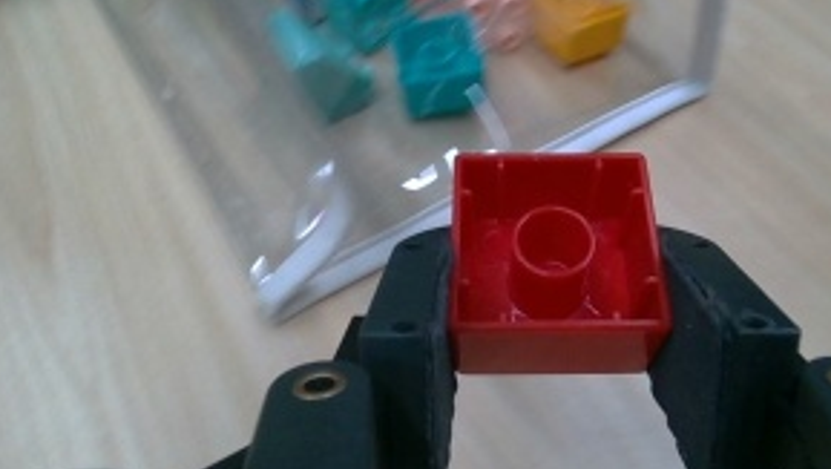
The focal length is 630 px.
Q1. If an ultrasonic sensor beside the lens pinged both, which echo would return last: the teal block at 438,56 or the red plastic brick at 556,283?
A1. the teal block

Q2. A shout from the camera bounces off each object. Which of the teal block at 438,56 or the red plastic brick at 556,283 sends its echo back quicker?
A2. the red plastic brick

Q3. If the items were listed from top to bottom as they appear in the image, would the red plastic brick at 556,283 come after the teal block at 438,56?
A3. yes

